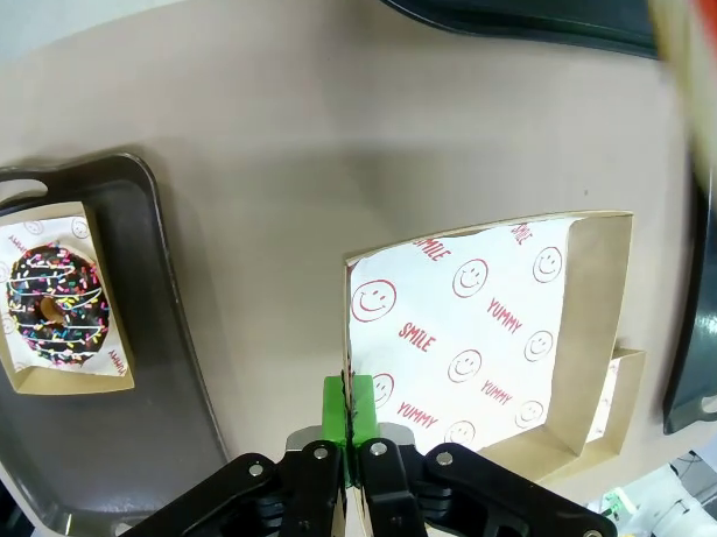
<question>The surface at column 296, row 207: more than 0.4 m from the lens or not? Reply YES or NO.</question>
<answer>NO</answer>
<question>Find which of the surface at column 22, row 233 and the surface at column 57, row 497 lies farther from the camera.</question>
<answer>The surface at column 57, row 497 is deeper.</answer>
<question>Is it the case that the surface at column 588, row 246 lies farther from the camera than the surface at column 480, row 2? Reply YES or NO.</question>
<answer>NO</answer>
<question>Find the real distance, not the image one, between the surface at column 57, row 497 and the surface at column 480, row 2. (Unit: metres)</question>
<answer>Straight line: 0.643 m.</answer>
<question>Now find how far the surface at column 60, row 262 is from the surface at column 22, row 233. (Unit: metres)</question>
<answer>Estimated: 0.042 m.</answer>
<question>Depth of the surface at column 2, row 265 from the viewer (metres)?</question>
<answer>Roughly 0.240 m.</answer>
